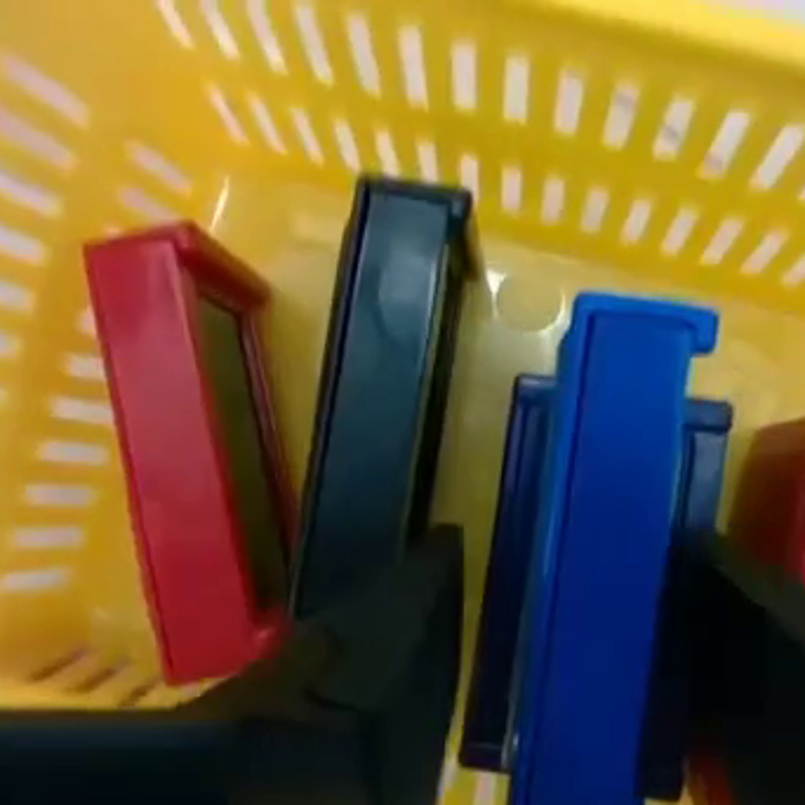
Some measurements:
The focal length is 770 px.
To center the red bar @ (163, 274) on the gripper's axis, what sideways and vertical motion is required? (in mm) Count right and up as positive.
[-57, 39]
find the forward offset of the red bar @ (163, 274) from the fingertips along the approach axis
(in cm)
1.0
